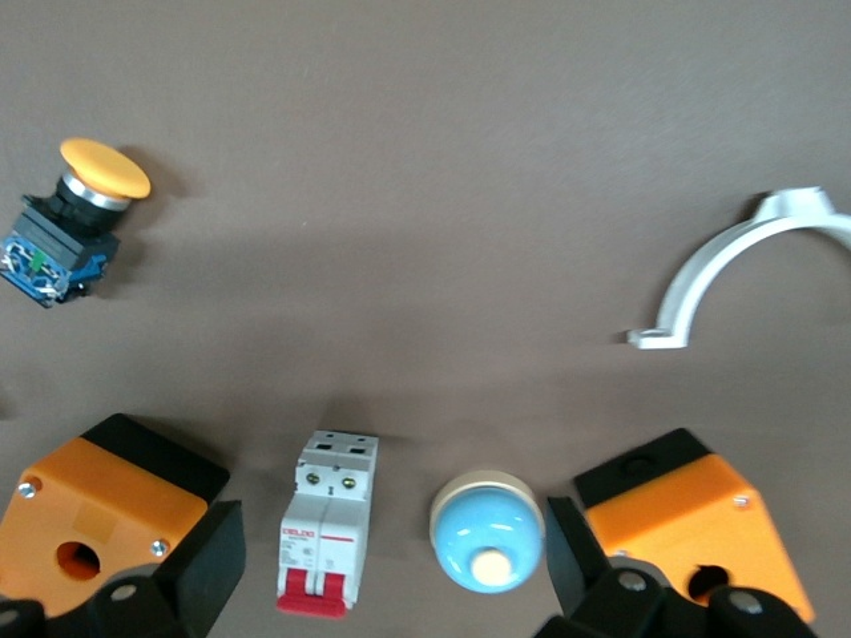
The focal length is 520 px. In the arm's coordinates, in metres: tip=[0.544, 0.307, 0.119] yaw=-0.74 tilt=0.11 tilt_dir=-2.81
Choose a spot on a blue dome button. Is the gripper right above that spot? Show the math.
Blue dome button: at (487, 529)
Spot straight below the gripper: (418, 382)
Offset right in the picture ≈ 0.036 m
Offset up in the picture ≈ -0.067 m
Picture right, in the arm's axes = (cos(yaw), sin(yaw)) = (cos(-0.74), sin(-0.74)) = (0.738, -0.674)
Picture up, in the arm's axes = (-sin(yaw), cos(yaw)) = (0.674, 0.738)
Move = offset right × picture right + offset up × picture up = 0.036 × (0.738, -0.674) + (-0.067) × (0.674, 0.738) = (-0.019, -0.074) m
Target = tip + move = (0.544, 0.307) + (-0.019, -0.074) = (0.525, 0.233) m
Distance to move = √((-0.019)² + (-0.074)²) = 0.076 m
Lined up (within 0.02 m)? 0.076 ≥ 0.02, so no
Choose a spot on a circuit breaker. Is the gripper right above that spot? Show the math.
Circuit breaker: at (326, 538)
Spot straight below the gripper: (418, 382)
Offset right in the picture ≈ -0.038 m
Offset up in the picture ≈ -0.053 m
Picture right, in the arm's axes = (cos(yaw), sin(yaw)) = (cos(-0.74), sin(-0.74)) = (0.738, -0.674)
Picture up, in the arm's axes = (-sin(yaw), cos(yaw)) = (0.674, 0.738)
Move = offset right × picture right + offset up × picture up = -0.038 × (0.738, -0.674) + (-0.053) × (0.674, 0.738) = (-0.064, -0.014) m
Target = tip + move = (0.544, 0.307) + (-0.064, -0.014) = (0.480, 0.293) m
Distance to move = √((-0.064)² + (-0.014)²) = 0.066 m
Lined up (within 0.02 m)? 0.066 ≥ 0.02, so no
